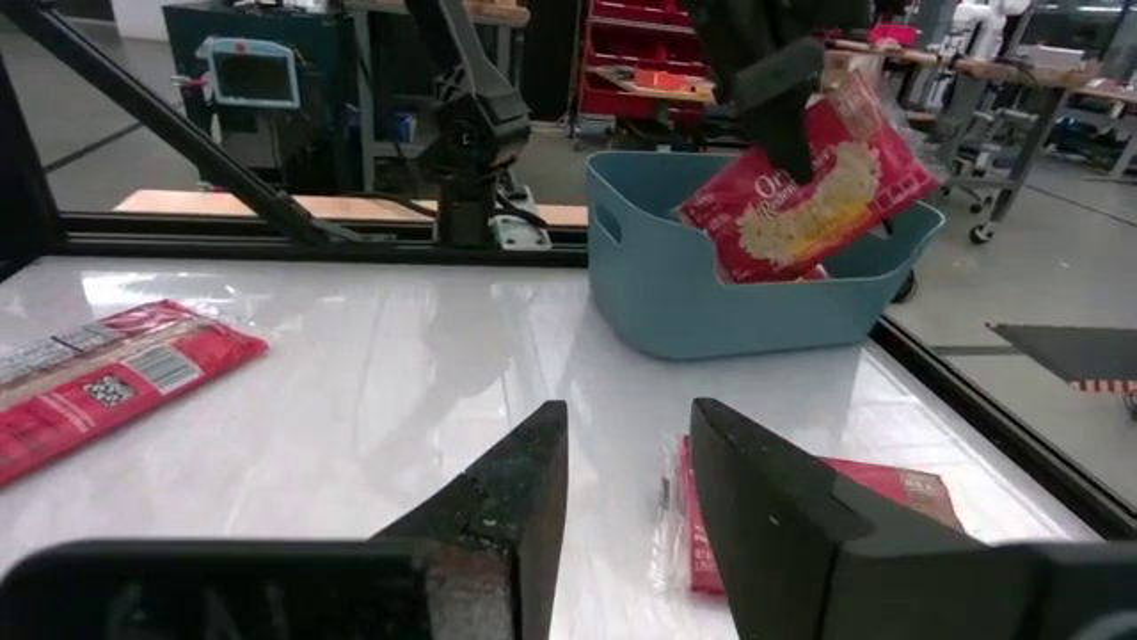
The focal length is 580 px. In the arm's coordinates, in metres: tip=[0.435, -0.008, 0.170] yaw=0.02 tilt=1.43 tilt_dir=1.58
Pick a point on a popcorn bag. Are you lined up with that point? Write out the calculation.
Popcorn bag: pixel (809, 192)
Going straight down, the gripper lands: below the picture
Offset right in the picture: about 0.169 m
Offset up in the picture: about 0.339 m
Picture right, in the arm's axes = (cos(yaw), sin(yaw)) = (cos(0.02), sin(0.02)) = (1.000, 0.020)
Picture up, in the arm's axes = (-sin(yaw), cos(yaw)) = (-0.020, 1.000)
Move = offset right * picture right + offset up * picture up = 0.169 * (1.000, 0.020) + 0.339 * (-0.020, 1.000) = (0.162, 0.342) m
Target = tip + move = (0.435, -0.008) + (0.162, 0.342) = (0.597, 0.334) m
Length of the move = sqrt(0.162^2 + 0.342^2) = 0.378 m
Lined up (within 0.02 m)? 0.378 >= 0.02, so no
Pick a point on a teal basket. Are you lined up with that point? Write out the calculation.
Teal basket: pixel (745, 294)
Going straight down, the gripper lands: below the picture
Offset right in the picture: about 0.120 m
Offset up in the picture: about 0.283 m
Picture right, in the arm's axes = (cos(yaw), sin(yaw)) = (cos(0.02), sin(0.02)) = (1.000, 0.020)
Picture up, in the arm's axes = (-sin(yaw), cos(yaw)) = (-0.020, 1.000)
Move = offset right * picture right + offset up * picture up = 0.120 * (1.000, 0.020) + 0.283 * (-0.020, 1.000) = (0.114, 0.285) m
Target = tip + move = (0.435, -0.008) + (0.114, 0.285) = (0.549, 0.277) m
Length of the move = sqrt(0.114^2 + 0.285^2) = 0.307 m
Lined up (within 0.02 m)? 0.307 >= 0.02, so no
